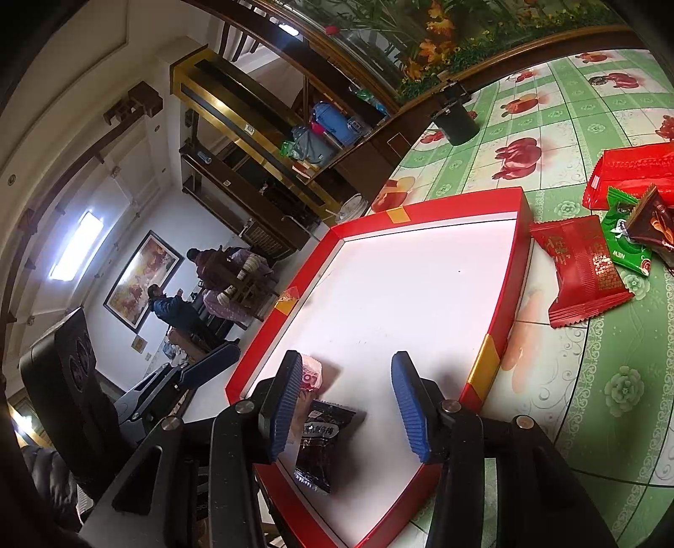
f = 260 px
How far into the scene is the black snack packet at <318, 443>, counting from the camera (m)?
0.147
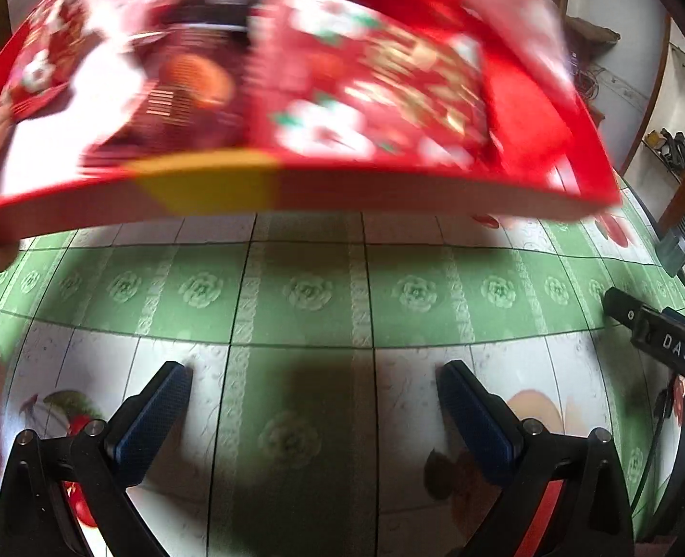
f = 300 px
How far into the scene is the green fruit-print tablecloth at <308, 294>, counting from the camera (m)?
0.136
